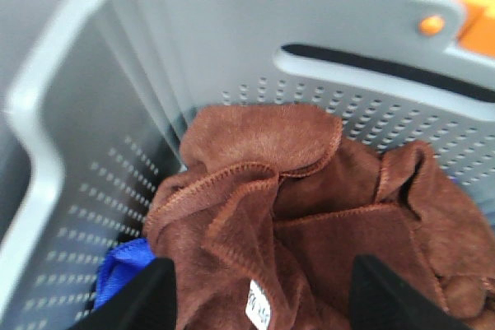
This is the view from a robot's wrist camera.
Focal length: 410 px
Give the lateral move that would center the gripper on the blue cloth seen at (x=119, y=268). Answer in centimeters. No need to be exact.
Should be 8 centimeters left.
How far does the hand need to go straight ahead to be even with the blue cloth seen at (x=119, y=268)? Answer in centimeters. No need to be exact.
Still 10 centimeters.
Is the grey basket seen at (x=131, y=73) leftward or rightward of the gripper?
Confirmed: left.
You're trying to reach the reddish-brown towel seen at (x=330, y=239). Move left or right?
Easy: right.
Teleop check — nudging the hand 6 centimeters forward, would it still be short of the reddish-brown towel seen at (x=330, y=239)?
yes
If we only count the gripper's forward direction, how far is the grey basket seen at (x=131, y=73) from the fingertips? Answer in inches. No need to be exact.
Roughly 3 inches ahead of the tips.
